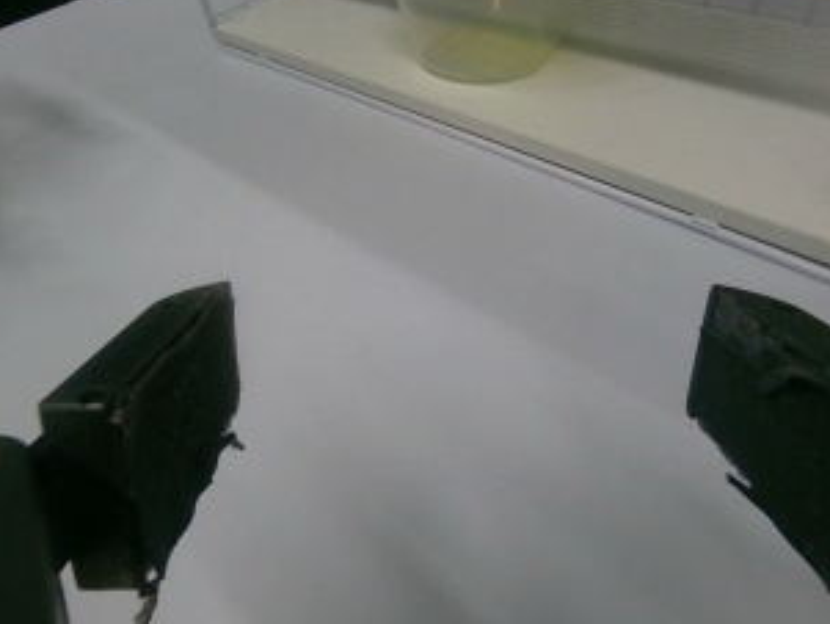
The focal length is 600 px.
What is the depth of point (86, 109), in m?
0.37
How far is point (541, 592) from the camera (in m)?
0.15
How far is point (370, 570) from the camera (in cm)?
16.1
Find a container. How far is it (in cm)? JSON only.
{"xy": [483, 9], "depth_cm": 26.8}
